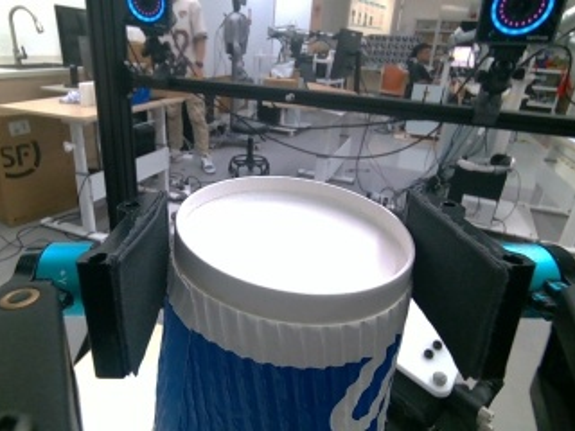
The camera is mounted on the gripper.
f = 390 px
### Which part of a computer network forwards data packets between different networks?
A router

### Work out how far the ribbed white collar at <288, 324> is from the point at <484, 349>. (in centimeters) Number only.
3.7

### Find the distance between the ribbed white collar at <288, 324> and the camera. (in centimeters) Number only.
7.6

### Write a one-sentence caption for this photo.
Two black gripper pads sit on either side of a blue and white round container in a busy workshop.

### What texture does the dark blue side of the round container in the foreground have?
It has a wrinkled texture with many vertical ridges.

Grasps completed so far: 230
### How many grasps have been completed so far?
So far, 230 grasps have been completed.

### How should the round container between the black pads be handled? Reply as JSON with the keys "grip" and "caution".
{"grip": "hold it evenly from both sides", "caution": "avoid squeezing hard enough to crush the sides"}

